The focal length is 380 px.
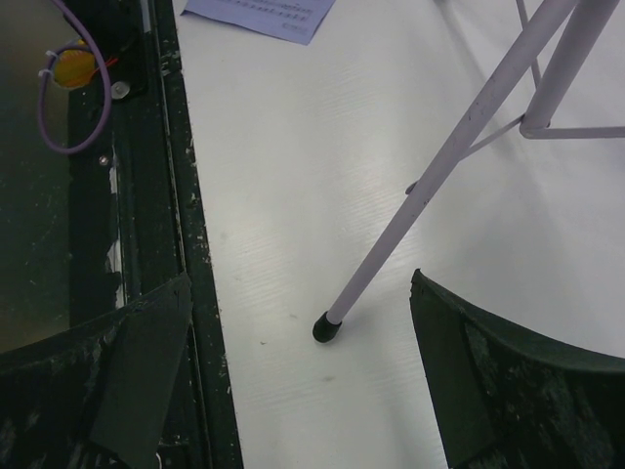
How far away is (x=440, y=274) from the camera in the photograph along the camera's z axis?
33.8 cm

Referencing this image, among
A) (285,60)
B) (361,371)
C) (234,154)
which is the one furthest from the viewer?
(285,60)

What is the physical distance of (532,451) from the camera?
7.0 cm

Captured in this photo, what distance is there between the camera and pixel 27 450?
0.067 metres

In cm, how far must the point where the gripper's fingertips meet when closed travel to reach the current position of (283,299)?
21.3

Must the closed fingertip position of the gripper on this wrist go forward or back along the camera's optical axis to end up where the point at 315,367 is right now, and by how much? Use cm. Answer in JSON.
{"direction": "forward", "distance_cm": 18.2}

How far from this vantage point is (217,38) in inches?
19.51

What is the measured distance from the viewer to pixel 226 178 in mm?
417

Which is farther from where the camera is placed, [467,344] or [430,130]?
[430,130]

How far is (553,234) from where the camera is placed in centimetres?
33.1

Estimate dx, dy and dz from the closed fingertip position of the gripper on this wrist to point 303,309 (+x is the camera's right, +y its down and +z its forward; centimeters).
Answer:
(-0.5, 4.7, 20.2)

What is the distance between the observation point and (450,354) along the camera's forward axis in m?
0.106

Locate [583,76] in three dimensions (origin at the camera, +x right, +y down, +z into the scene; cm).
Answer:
(26.8, -16.0, 37.9)

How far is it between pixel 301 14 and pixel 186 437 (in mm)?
487

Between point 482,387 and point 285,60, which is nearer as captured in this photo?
point 482,387

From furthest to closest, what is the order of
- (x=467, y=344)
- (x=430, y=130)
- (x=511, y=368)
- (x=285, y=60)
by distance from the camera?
1. (x=285, y=60)
2. (x=430, y=130)
3. (x=467, y=344)
4. (x=511, y=368)

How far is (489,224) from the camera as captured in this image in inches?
13.57

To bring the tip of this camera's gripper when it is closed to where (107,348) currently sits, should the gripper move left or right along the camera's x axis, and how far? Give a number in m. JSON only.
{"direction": "left", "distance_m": 0.043}

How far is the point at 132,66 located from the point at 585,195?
0.541 m

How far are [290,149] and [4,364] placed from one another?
36.4 cm

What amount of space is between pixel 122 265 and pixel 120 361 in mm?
343

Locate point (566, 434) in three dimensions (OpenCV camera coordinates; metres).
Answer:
(0.040, 0.031, 0.060)

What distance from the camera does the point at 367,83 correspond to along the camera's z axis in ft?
1.393

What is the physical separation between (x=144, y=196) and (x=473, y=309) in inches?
15.96

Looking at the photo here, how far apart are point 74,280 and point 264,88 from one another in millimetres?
300

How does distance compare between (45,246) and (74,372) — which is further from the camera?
(45,246)

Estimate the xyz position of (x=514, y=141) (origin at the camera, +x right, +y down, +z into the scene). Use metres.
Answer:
(0.193, -0.092, 0.368)
